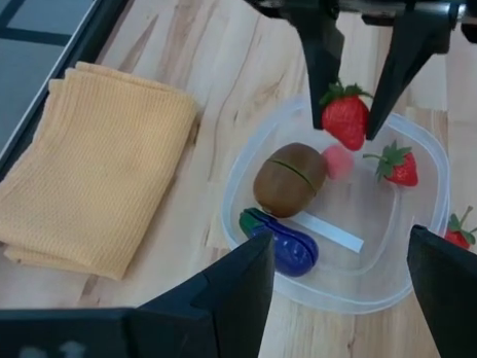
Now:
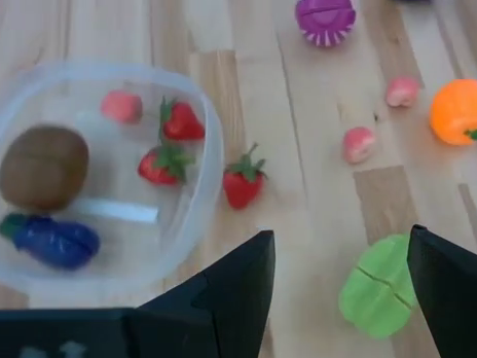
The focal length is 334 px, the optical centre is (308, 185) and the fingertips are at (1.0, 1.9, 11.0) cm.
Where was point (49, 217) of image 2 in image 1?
[277, 221]
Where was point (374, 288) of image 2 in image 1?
out of view
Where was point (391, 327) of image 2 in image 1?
out of view
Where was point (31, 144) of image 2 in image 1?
[288, 155]
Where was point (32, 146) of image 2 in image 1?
[289, 157]
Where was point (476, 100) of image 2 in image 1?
out of view
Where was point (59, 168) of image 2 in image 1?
[305, 179]
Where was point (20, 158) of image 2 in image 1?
[277, 166]
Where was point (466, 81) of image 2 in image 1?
out of view
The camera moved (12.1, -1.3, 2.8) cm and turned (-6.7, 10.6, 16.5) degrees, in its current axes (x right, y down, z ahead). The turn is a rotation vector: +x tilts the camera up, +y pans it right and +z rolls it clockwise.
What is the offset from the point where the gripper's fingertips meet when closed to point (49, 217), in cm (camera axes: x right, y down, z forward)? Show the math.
Same point in image 1: (277, 221)
Lens distortion: small
With the camera's turn undone = (277, 221) rotated by (6.7, -10.6, -16.5) degrees = (220, 199)
Parallax in x = 220 − 49 = 171 px
Pixels from centre = 220 − 308 = -88 px
Depth = (focal length × move right − pixels from centre × move ahead) ÷ parallax = (334 × 12.1 − (-88) × 2.8) ÷ 171 = (4041.4 − (-246.4)) ÷ 171 = 4287.8 ÷ 171 = 25.1 cm
Right of the camera ≈ -19.7 cm
Down from the camera ≈ 2.4 cm
From the fingertips = (right, down, depth) − fingertips = (-19.7, 2.4, 25.1) − (1.0, 1.9, 11.0) = (-20.7, 0.5, 14.1) cm
Between the fingers? no
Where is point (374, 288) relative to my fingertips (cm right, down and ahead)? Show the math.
Same point in image 1: out of view, so can't triangulate
Depth ≈ 22.7 cm
Right of the camera = (x − centre x) × depth ÷ focal length = (374 − 308) × 22.7 ÷ 334 = 4.5 cm
Down from the camera = (y − centre y) × depth ÷ focal length = (288 − 185) × 22.7 ÷ 334 = 7.0 cm
From the fingertips = (right, down, depth) − fingertips = (4.5, 7.0, 22.7) − (1.0, 1.9, 11.0) = (3.5, 5.1, 11.7) cm
Between the fingers? no
